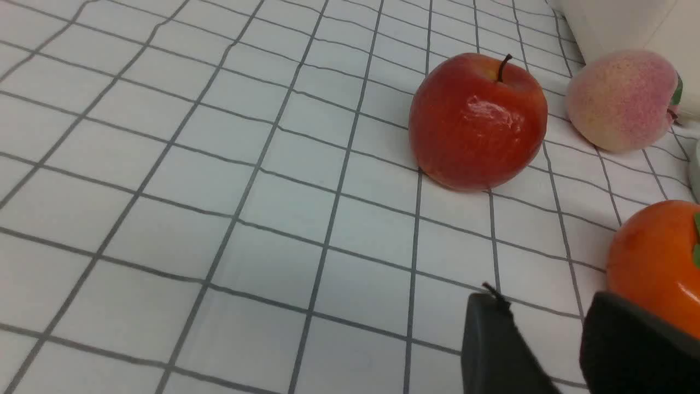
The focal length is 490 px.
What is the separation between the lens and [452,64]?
10.96 inches

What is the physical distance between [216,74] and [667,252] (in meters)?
0.277

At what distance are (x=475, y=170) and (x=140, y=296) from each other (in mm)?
178

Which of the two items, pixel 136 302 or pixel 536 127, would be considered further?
pixel 536 127

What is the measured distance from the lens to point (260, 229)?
246mm

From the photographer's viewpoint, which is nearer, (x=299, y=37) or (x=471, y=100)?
(x=471, y=100)

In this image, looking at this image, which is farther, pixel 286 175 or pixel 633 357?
pixel 286 175

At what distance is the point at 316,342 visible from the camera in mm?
213

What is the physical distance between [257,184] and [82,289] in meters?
0.099

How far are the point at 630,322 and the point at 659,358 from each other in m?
0.011

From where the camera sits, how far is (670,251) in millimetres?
242

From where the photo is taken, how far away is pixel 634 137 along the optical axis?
36.2cm

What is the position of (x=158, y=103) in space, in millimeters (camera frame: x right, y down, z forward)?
(-112, -57, 285)

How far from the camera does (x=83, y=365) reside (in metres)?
0.178

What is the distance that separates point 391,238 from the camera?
27.0 centimetres

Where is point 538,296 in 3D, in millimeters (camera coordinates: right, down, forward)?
(101, 51, 269)

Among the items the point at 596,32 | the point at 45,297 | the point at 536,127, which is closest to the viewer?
the point at 45,297

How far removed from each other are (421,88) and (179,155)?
0.460ft

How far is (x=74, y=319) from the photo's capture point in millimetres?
188

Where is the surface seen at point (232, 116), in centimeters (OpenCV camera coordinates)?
(-7.3, -5.2, 29.9)

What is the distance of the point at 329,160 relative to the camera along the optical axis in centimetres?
29.7

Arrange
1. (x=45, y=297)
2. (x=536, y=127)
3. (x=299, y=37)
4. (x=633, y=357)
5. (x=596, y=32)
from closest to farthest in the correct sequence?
(x=633, y=357), (x=45, y=297), (x=536, y=127), (x=299, y=37), (x=596, y=32)

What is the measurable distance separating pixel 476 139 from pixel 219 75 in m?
0.171
